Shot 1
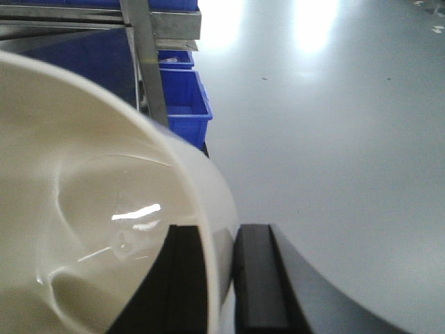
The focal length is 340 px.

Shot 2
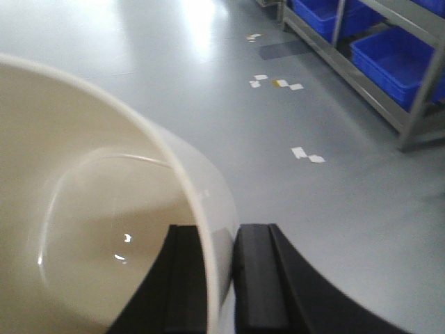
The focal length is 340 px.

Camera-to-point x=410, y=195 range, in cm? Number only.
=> 129.7
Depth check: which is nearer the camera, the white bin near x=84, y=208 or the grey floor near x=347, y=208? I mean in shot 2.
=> white bin
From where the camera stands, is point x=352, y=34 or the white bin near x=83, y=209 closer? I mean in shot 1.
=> white bin near x=83, y=209
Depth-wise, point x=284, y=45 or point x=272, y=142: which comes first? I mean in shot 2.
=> point x=272, y=142
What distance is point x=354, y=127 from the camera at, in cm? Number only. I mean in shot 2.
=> 159.7
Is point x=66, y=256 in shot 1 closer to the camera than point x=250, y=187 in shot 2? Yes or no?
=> Yes
